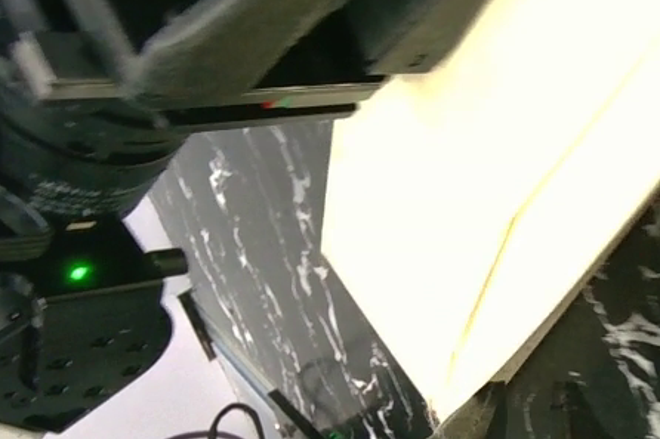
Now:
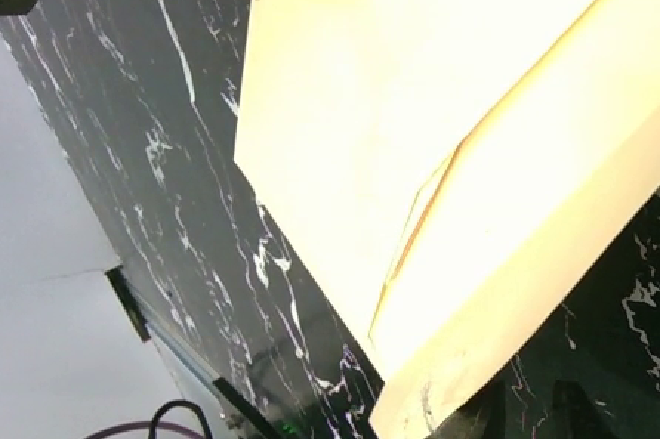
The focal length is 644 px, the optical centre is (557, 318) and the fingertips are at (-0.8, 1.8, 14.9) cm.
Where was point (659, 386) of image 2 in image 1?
[613, 351]
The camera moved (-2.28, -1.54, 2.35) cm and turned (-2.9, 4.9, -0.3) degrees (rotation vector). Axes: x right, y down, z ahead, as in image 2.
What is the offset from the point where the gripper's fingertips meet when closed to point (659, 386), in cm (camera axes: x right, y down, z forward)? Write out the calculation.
Same point in image 1: (613, 351)
Lens distortion: small
Without the rotation = (613, 351) rotated by (2.9, -4.9, 0.3) degrees = (558, 318)
Shift in x = 558 - 659 = -101 px
Pixels from centre = 558 - 557 = 1 px
Depth = (focal length * move right - pixels from centre * move ahead) / shift = (644 * (-2.28) - 1 * 2.35) / (-101) = (-1468.32 - 2.35) / (-101) = -1470.67 / (-101) = 14.6 cm
Right of the camera = (x - centre x) * depth / focal length = (659 - 557) * 14.6 / 644 = 2.3 cm
Down from the camera = (y - centre y) * depth / focal length = (386 - 318) * 14.6 / 644 = 1.5 cm
Offset = (right, down, depth) - fingertips = (2.3, 1.5, 14.6) - (-0.8, 1.8, 14.9) = (3.1, -0.3, -0.3) cm
Between the fingers? maybe
